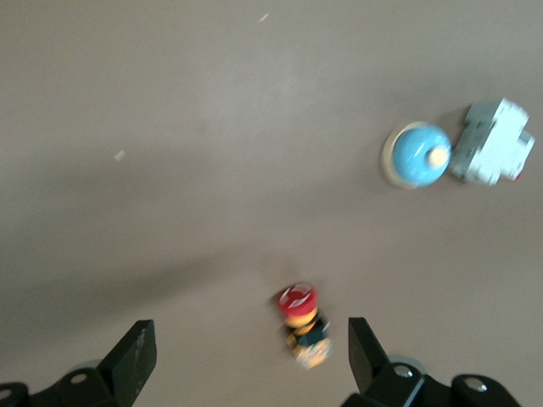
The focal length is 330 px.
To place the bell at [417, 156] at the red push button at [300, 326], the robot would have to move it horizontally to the left in the image.
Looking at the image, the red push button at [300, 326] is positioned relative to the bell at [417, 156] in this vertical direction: down.
